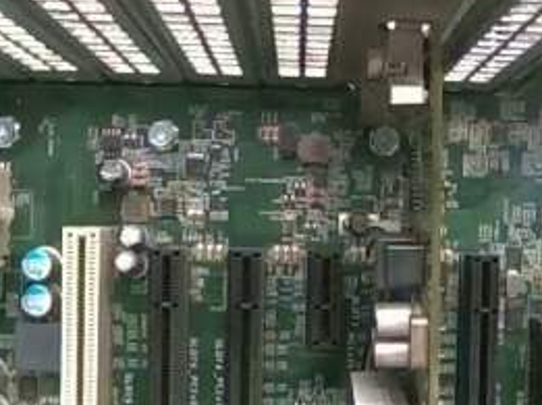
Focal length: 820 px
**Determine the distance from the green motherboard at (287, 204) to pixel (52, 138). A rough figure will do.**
About 6 centimeters

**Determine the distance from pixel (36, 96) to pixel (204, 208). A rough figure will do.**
About 5 centimeters

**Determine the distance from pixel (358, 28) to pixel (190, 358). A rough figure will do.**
About 10 centimeters

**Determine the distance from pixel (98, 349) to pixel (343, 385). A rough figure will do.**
About 6 centimeters

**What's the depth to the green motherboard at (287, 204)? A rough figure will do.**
About 22 centimeters

